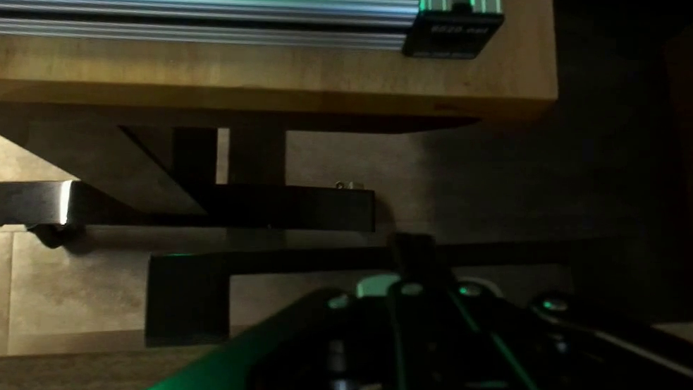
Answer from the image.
Prompt: From the camera's point of view, how much farther is the point at column 622, row 135 than the point at column 335, row 209?
(A) 11 inches
(B) 5 inches
Response: A

Prompt: Depth estimate for the point at column 53, row 49, please.
(A) 10 inches
(B) 18 inches
Response: A

Prompt: Who's closer to the camera, the point at column 333, row 49 or the point at column 591, row 124?
(A) the point at column 591, row 124
(B) the point at column 333, row 49
Response: B

